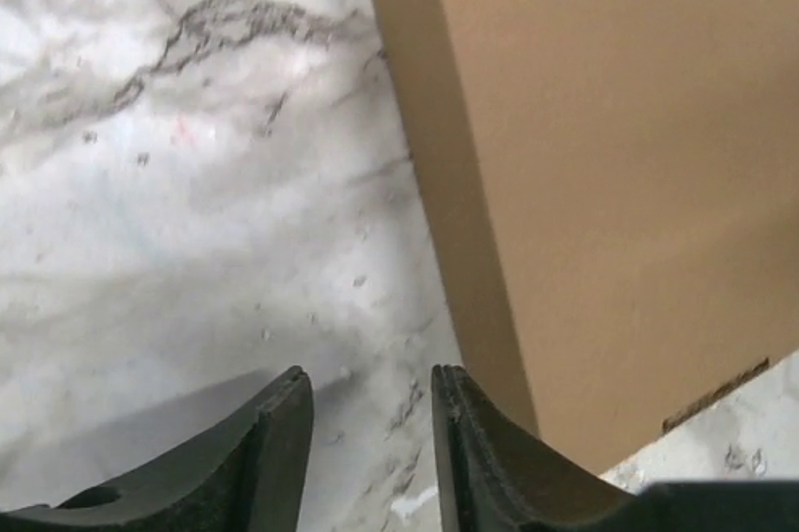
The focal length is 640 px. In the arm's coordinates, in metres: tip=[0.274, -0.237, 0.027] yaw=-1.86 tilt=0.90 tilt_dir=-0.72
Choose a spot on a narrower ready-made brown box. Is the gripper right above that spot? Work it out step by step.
Narrower ready-made brown box: pixel (607, 65)
Where the gripper would land: (343, 368)
Gap right in the picture ≈ 0.054 m
Gap up in the picture ≈ 0.074 m
Picture right, in the arm's axes = (cos(yaw), sin(yaw)) = (cos(-1.86), sin(-1.86)) = (-0.285, -0.958)
Picture up, in the arm's axes = (-sin(yaw), cos(yaw)) = (0.958, -0.285)
Move = gap right · picture right + gap up · picture up = 0.054 · (-0.285, -0.958) + 0.074 · (0.958, -0.285) = (0.056, -0.073) m
Target = tip + move = (0.274, -0.237) + (0.056, -0.073) = (0.330, -0.310) m
Distance to move = √(0.056² + (-0.073)²) = 0.092 m
Lined up (within 0.02 m)? 0.092 ≥ 0.02, so no
